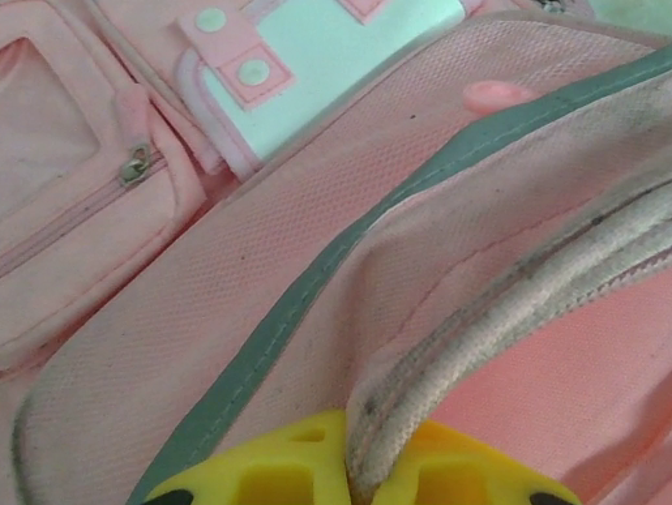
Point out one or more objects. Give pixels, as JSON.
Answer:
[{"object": "backpack", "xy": [337, 193]}]

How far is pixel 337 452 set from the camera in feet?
0.243

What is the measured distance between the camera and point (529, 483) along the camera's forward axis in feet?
0.213

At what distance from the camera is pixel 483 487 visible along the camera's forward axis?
0.067 metres

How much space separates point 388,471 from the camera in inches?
2.68

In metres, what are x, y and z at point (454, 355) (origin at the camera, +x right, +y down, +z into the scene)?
(0.016, 0.014, 0.070)

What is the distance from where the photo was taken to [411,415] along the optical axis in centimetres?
6.9

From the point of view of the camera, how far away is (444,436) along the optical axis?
0.079 meters

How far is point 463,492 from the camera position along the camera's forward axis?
71 mm

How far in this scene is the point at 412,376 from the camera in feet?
0.230
